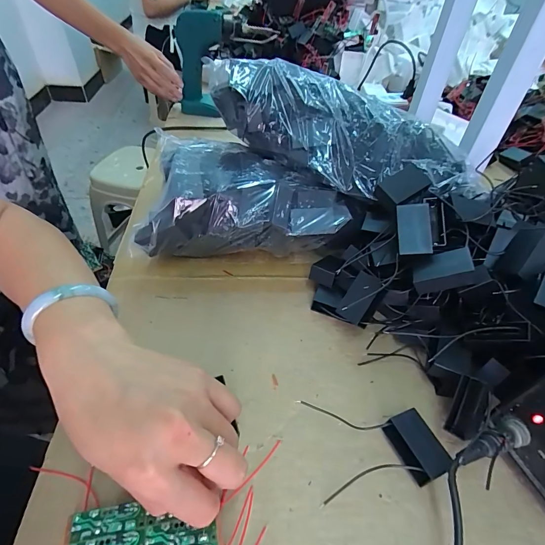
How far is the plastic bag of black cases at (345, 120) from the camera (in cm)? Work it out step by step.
Edges: (205, 62), (484, 194)
Physical size ~ 34.6 cm
Apparent size = sqrt((484 - 205)**2 + (194 - 62)**2) = 309 px
Focal length ~ 340 px
Depth = focal length * physical size / apparent size = 340 * 34.6 / 309 = 38.1 cm
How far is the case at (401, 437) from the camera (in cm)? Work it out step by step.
Edges: (297, 401), (450, 469)
Physical size ~ 13.2 cm
Apparent size = sqrt((450 - 297)**2 + (469 - 401)**2) = 167 px
Depth = focal length * physical size / apparent size = 340 * 13.2 / 167 = 26.9 cm
